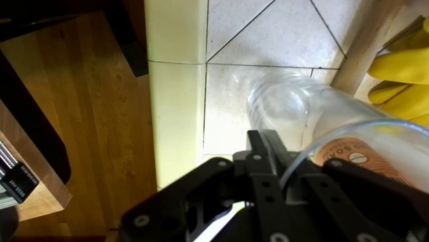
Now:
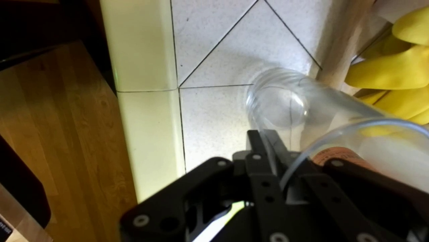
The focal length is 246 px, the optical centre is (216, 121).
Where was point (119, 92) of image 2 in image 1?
[151, 61]
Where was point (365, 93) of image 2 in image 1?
[386, 86]
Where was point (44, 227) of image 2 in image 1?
[65, 183]
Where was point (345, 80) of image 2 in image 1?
[368, 71]
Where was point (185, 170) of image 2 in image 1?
[203, 143]
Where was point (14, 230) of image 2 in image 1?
[40, 182]
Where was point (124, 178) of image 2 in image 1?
[133, 152]
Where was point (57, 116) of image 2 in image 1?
[73, 85]
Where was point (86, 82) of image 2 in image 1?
[104, 54]
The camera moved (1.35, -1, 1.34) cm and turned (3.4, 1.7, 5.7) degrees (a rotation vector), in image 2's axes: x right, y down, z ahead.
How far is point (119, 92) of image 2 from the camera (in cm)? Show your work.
Same point in image 1: (151, 61)
Lens distortion: small
Without the rotation = (151, 61) rotated by (-3.4, -1.7, -5.7) degrees = (139, 83)
Shift in x = 139 - 119 = 20 px
Pixels from centre = 139 - 216 = -77 px
Depth = (focal length · move right - pixels from centre · move ahead) / shift = (246 · 1.35 - (-77) · 1.34) / 20 = (332.1 - (-103.18)) / 20 = 435.28 / 20 = 21.8 cm
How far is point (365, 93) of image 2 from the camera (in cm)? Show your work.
Same point in image 1: (386, 86)
Lens distortion: small
Without the rotation = (386, 86) rotated by (-3.4, -1.7, -5.7) degrees = (371, 85)
Shift in y = 85 - 93 = -8 px, too small to triangulate
Depth by eye ≈ 24.2 cm
